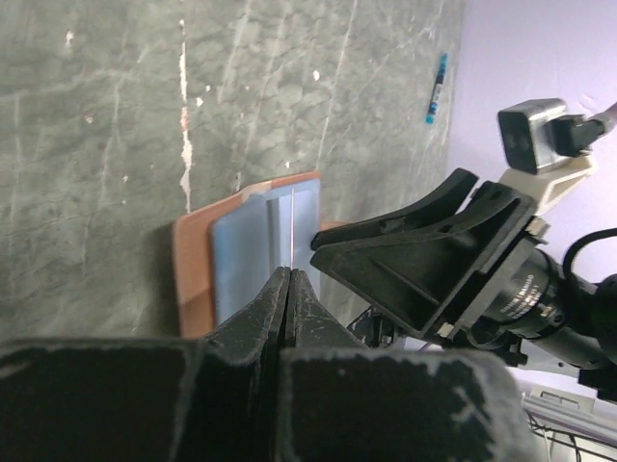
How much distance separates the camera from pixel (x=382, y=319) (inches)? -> ~17.4 in
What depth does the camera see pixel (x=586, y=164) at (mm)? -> ~222 mm
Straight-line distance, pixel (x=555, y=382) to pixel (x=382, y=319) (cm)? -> ~53.8 cm
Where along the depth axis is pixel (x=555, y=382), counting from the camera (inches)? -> ~29.1 in
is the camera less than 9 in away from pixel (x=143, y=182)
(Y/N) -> Y
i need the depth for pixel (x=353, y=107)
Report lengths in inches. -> ~12.5 in
